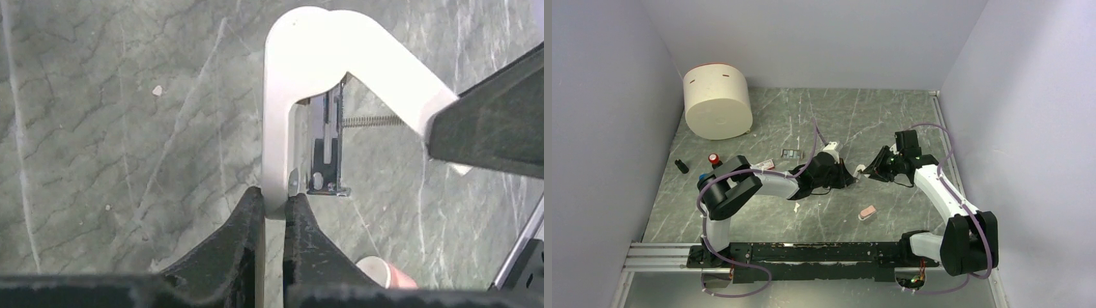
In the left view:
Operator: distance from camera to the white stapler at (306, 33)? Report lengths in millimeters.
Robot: 132mm
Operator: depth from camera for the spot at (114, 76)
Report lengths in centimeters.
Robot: 16.8cm
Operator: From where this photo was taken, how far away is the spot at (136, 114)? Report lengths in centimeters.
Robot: 17.3cm
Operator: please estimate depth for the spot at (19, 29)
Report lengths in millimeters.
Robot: 150mm
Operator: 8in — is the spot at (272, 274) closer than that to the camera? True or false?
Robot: True
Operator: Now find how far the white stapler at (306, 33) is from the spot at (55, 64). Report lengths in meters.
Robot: 0.088m
